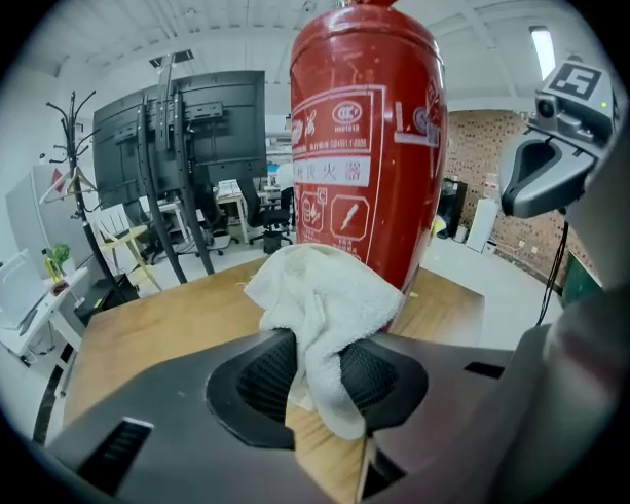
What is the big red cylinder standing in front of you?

It is a fire extinguisher.

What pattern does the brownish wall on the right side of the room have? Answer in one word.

Brick

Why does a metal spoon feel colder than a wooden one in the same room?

Metal conducts heat away from your hand faster than wood does, so it feels colder even at the same temperature.

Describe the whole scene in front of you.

Your gripper is holding a white cloth in front of a red fire extinguisher on a wooden table. Behind it is a bright office or lab space with a large black screen on a stand, a coat rack, desks and chairs. Another robotic gripper is visible on the right.

From the camera, how far is pixel <278, 272>?

Around 10.1 centimeters

